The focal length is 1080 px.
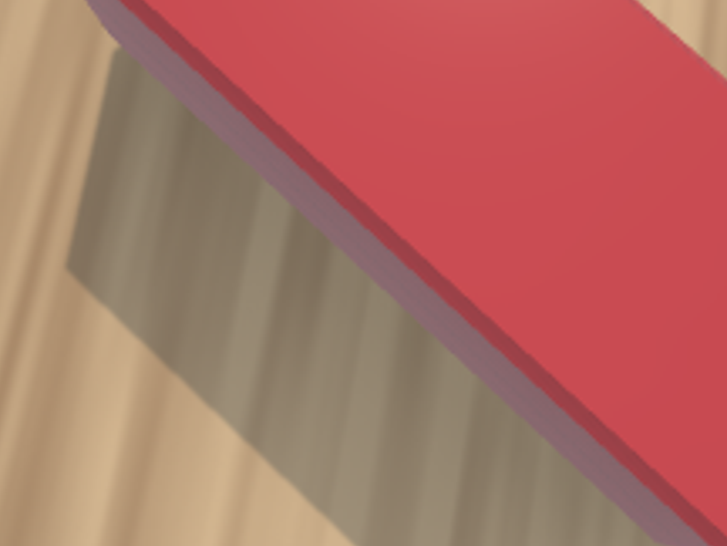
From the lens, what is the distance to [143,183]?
0.427 ft

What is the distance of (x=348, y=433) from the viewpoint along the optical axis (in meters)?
0.124

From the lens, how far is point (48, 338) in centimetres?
12.7

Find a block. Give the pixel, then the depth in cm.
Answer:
(489,129), 9.7 cm

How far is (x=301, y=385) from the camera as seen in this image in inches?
4.92
